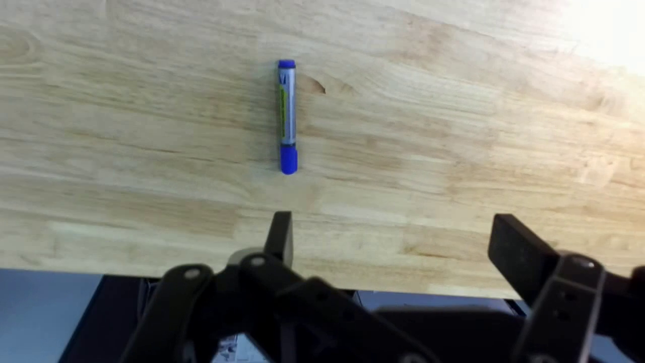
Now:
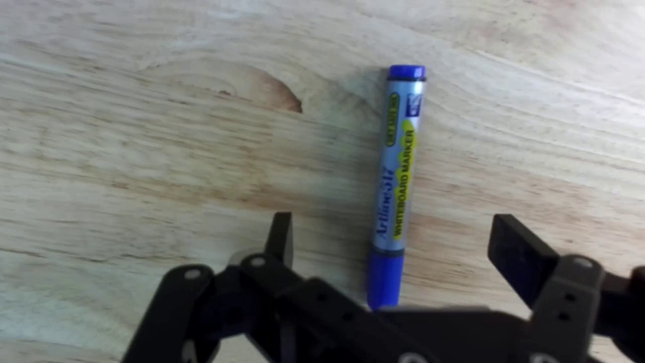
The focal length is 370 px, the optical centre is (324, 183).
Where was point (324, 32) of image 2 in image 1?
[335, 59]
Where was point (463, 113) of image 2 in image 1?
[395, 91]
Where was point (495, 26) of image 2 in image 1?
[407, 53]
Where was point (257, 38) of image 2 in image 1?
[307, 63]
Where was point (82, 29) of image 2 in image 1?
[235, 63]
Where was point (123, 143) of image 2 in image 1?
[249, 110]
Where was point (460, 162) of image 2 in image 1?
[394, 112]
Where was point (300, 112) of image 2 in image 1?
[325, 93]
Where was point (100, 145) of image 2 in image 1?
[240, 111]
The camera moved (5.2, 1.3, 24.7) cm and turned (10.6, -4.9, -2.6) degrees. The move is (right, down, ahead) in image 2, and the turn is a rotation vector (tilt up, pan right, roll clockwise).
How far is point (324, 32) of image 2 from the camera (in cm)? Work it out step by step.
Match in image 1: (335, 59)
Lens distortion: small
Corrected for the turn = (335, 59) rotated by (-10.6, 4.9, 2.6) degrees = (370, 132)
Shift in y = 132 − 32 = 100 px
Pixels from centre = 132 − 183 = -51 px
Depth = (focal length × move down − pixels from centre × move ahead) ÷ shift = (370 × 1.3 − (-51) × 24.7) ÷ 100 = (481 − (-1259.7)) ÷ 100 = 1740.7 ÷ 100 = 17.4 cm
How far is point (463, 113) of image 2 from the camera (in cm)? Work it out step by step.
Match in image 1: (395, 91)
Lens distortion: small
Corrected for the turn = (395, 91) rotated by (-10.6, 4.9, 2.6) degrees = (429, 164)
Shift in y = 164 − 113 = 51 px
Pixels from centre = 164 − 183 = -19 px
Depth = (focal length × move down − pixels from centre × move ahead) ÷ shift = (370 × 1.3 − (-19) × 24.7) ÷ 51 = (481 − (-469.3)) ÷ 51 = 950.3 ÷ 51 = 18.6 cm
